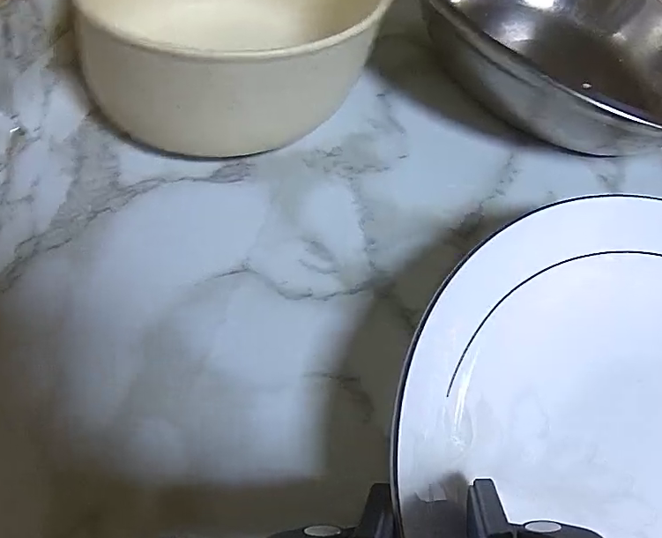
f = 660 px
Guess how far the marble bench at <44, 300> is from the lens. In mm, please. -> 189
Guess how far the large plate at <635, 423> is from the lens. In mm, please. -> 185
Guess how far the spot at pixel <135, 98> is from the lens. In mm, please. -> 199
Guess how far the spot at pixel <307, 311> is from the lens. In mm, please. -> 201
Guess how far the spot at pixel <581, 167> is from the lens. In mm, please. -> 263
